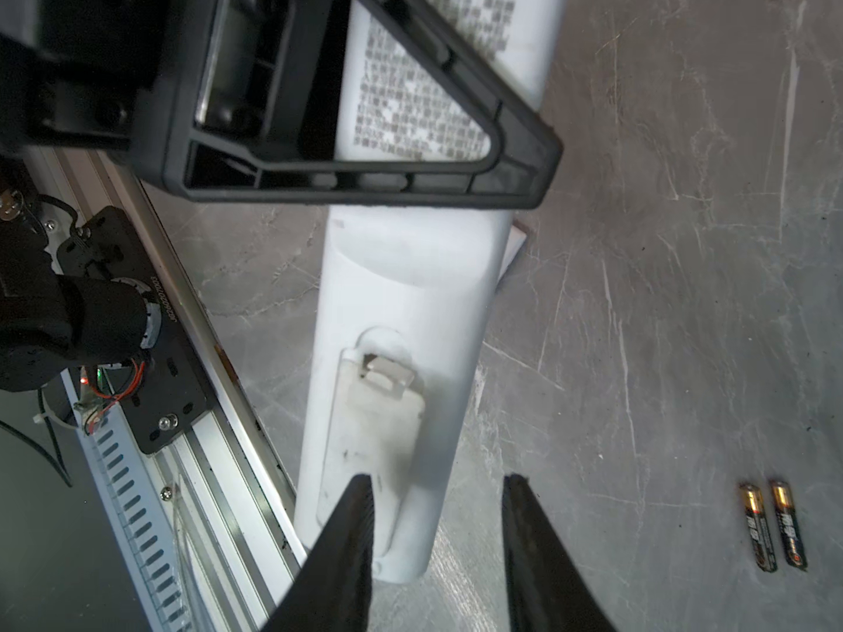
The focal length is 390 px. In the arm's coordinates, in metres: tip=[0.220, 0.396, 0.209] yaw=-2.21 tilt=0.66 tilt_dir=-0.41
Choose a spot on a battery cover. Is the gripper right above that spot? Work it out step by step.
Battery cover: at (370, 435)
Where the gripper would land: (453, 468)
Offset right in the picture ≈ -0.020 m
Offset up in the picture ≈ 0.010 m
Picture right, in the arm's axes = (cos(yaw), sin(yaw)) = (cos(-2.21), sin(-2.21)) = (-0.597, -0.803)
Picture up, in the arm's axes = (-sin(yaw), cos(yaw)) = (0.803, -0.597)
Move = offset right · picture right + offset up · picture up = -0.020 · (-0.597, -0.803) + 0.010 · (0.803, -0.597) = (0.020, 0.010) m
Target = tip + move = (0.220, 0.396) + (0.020, 0.010) = (0.240, 0.406) m
Length of the move = √(0.020² + 0.010²) = 0.022 m
Lined up (within 0.02 m)? 0.022 ≥ 0.02, so no
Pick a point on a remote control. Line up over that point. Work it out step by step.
Remote control: at (430, 306)
Where the gripper would land: (453, 468)
Offset right in the picture ≈ -0.002 m
Offset up in the picture ≈ 0.042 m
Picture right, in the arm's axes = (cos(yaw), sin(yaw)) = (cos(-2.21), sin(-2.21)) = (-0.597, -0.803)
Picture up, in the arm's axes = (-sin(yaw), cos(yaw)) = (0.803, -0.597)
Move = offset right · picture right + offset up · picture up = -0.002 · (-0.597, -0.803) + 0.042 · (0.803, -0.597) = (0.035, -0.023) m
Target = tip + move = (0.220, 0.396) + (0.035, -0.023) = (0.255, 0.373) m
Length of the move = √(0.035² + (-0.023)²) = 0.042 m
Lined up to begin with (within 0.02 m)? 0.042 ≥ 0.02, so no
